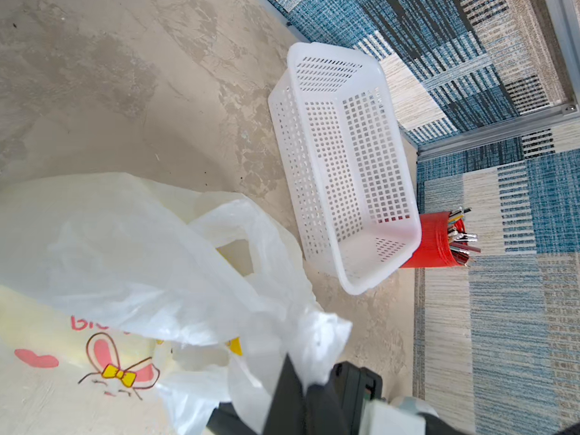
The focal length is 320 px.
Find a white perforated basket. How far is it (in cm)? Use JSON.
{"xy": [331, 106], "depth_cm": 66.2}
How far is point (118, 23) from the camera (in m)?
0.391
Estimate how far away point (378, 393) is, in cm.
19.7
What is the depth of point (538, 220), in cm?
71.6
